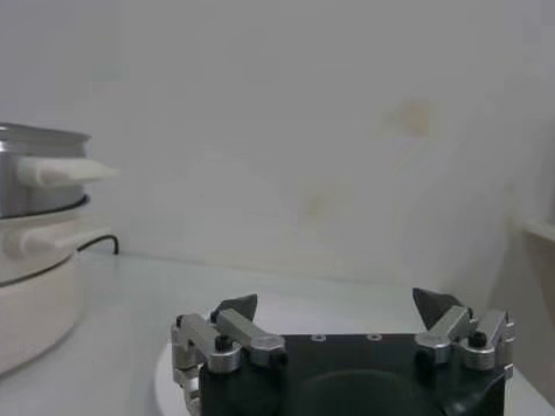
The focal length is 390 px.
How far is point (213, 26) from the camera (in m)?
0.666
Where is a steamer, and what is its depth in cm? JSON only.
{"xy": [1, 241], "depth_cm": 31.3}
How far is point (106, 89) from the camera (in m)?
0.675
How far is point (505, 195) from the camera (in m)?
0.750
